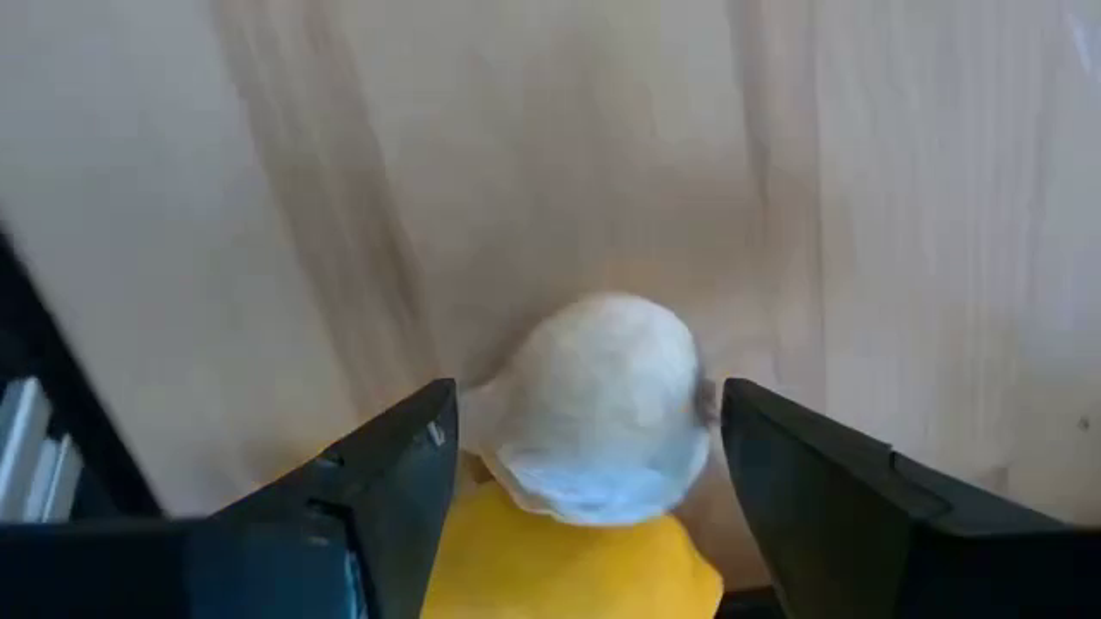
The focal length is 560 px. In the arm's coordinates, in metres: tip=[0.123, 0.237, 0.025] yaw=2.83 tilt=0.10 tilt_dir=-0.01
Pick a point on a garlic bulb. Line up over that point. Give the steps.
Garlic bulb: at (606, 408)
Where the gripper would land: (605, 406)
Offset right in the picture ≈ 0.000 m
Offset up in the picture ≈ 0.004 m
Picture right, in the arm's axes = (cos(yaw), sin(yaw)) = (cos(2.83), sin(2.83)) = (-0.952, 0.307)
Picture up, in the arm's axes = (-sin(yaw), cos(yaw)) = (-0.307, -0.952)
Move = offset right × picture right + offset up × picture up = 0.000 × (-0.952, 0.307) + 0.004 × (-0.307, -0.952) = (-0.001, -0.004) m
New position = tip + move = (0.123, 0.237) + (-0.001, -0.004) = (0.122, 0.233) m
Distance to move = √((-0.001)² + (-0.004)²) = 0.004 m
Already lined up (within 0.02 m)? 0.004 < 0.02, so yes
